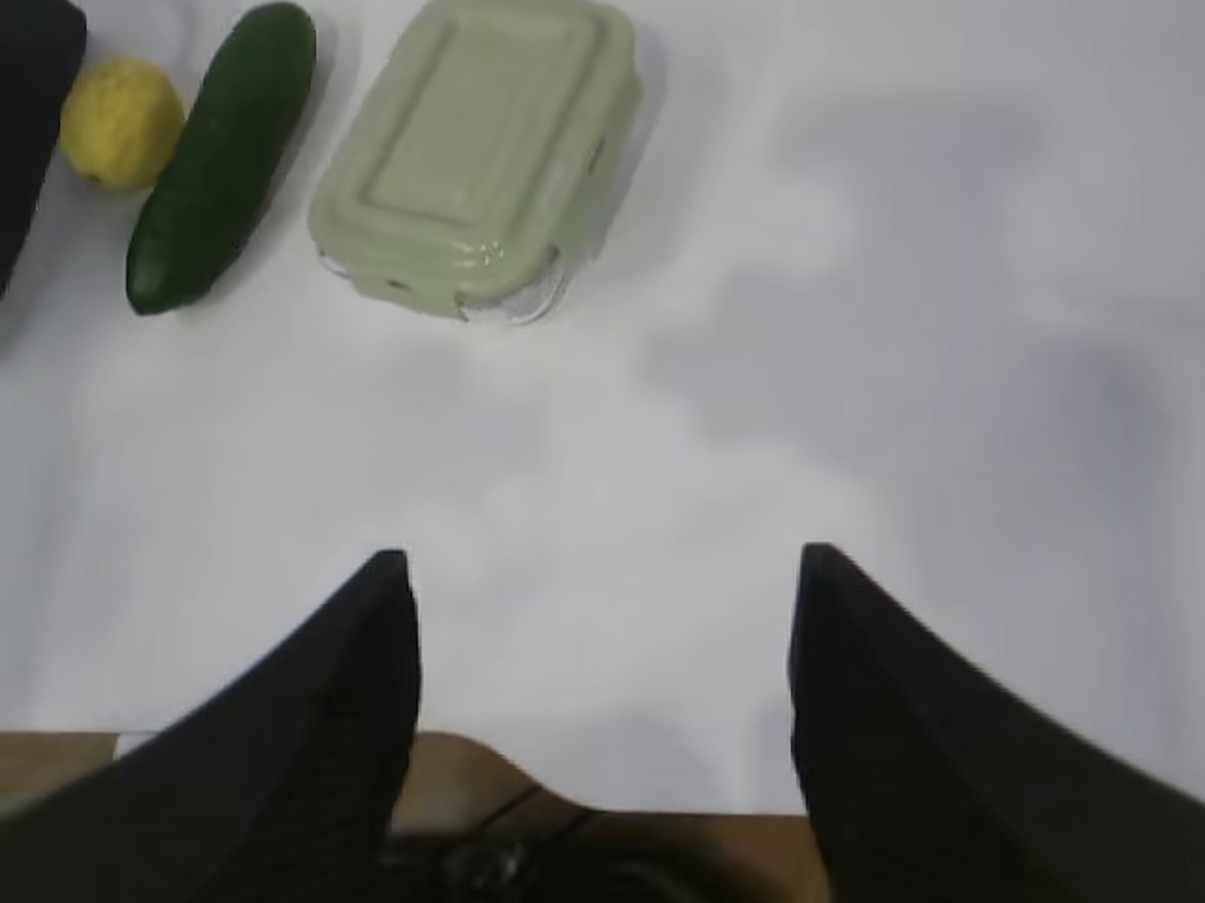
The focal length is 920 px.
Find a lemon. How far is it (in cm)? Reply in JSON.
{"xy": [123, 123], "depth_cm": 42.9}
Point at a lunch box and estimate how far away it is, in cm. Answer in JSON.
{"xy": [482, 151], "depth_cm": 35.3}
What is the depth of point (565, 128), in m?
0.351
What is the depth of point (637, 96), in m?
0.373
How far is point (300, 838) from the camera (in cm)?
7.5
